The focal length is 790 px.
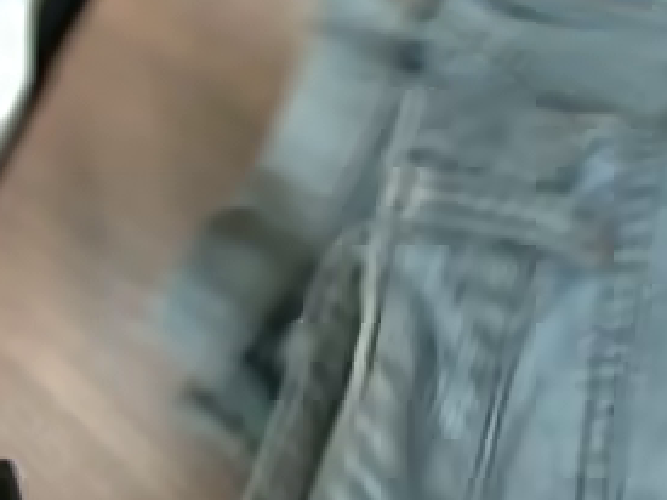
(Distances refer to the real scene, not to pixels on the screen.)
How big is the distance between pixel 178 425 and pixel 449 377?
112mm

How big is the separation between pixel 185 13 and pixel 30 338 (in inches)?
5.99

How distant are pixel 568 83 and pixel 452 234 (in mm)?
61

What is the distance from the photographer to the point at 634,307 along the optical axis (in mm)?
237

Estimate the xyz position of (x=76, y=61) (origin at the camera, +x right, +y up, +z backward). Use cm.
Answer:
(-10.5, 7.8, -32.6)

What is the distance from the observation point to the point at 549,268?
24.7 cm

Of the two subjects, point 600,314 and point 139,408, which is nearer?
point 600,314

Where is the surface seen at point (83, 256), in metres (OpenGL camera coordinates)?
(-0.102, -0.002, -0.328)

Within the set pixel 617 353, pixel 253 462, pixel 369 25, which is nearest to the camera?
pixel 617 353

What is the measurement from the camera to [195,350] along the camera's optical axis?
0.31m

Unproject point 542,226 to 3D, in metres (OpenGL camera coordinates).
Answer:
(0.067, 0.007, -0.248)

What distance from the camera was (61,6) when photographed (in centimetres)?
32.4

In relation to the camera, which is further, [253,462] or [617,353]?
[253,462]

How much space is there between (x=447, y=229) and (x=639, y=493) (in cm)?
10.1

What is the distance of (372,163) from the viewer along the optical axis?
0.27 meters

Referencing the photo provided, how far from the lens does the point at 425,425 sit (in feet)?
0.88

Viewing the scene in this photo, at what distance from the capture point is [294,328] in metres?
0.29

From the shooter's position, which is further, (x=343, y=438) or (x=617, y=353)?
(x=343, y=438)

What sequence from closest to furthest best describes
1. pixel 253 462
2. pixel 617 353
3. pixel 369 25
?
pixel 617 353 < pixel 369 25 < pixel 253 462

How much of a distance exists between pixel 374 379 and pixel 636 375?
0.09 metres

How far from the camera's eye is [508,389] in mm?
255

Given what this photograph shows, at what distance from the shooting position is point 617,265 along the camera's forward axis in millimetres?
238

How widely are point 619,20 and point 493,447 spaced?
0.464 feet
